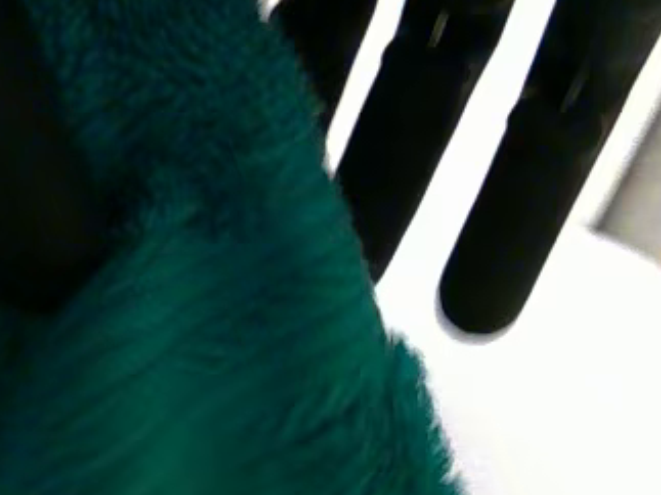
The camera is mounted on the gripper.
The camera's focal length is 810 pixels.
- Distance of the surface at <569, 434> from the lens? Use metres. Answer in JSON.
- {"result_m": 0.281}
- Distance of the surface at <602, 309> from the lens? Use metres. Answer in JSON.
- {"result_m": 0.477}
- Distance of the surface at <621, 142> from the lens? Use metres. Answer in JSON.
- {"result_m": 0.794}
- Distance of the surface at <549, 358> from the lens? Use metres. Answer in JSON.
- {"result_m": 0.348}
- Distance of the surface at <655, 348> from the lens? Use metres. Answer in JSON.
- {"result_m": 0.438}
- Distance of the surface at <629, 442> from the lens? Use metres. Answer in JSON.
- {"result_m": 0.293}
